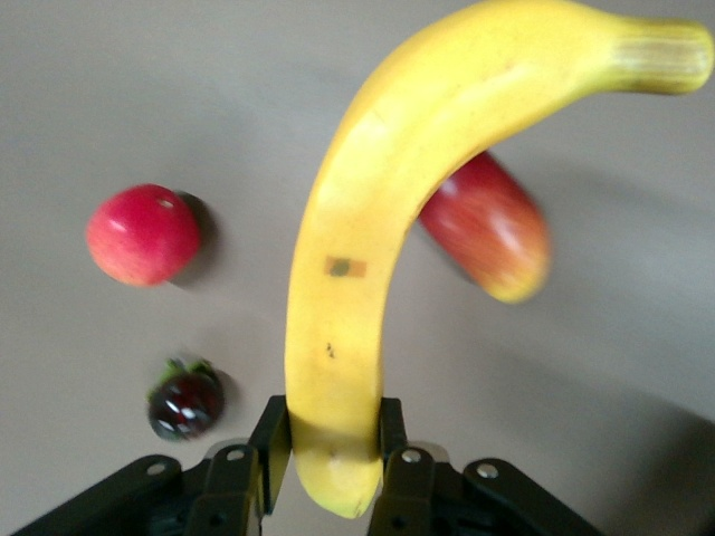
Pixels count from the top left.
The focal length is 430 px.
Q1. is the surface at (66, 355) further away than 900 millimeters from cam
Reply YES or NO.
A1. NO

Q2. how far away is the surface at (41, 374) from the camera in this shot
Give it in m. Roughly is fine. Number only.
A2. 0.43

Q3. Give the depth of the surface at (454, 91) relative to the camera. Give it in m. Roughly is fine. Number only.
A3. 0.11

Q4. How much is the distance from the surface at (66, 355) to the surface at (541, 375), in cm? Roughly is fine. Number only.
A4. 44

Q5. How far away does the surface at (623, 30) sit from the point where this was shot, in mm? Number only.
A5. 108

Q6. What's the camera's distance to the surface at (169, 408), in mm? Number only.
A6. 342

